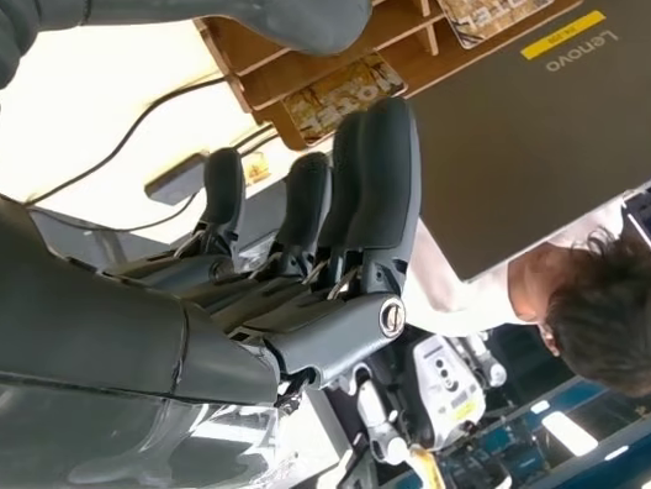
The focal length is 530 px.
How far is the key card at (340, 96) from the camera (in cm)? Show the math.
Physical size ≈ 5.4 cm
Endpoints: (294, 124), (390, 67)
Size in the image = √((390 − 294)² + (124 − 67)²) = 112 px
Depth = focal length × physical size ÷ size in the image = 530 × 5.4 ÷ 112 = 25.6 cm
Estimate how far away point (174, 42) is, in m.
0.382
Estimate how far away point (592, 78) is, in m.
0.404
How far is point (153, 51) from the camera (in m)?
0.378
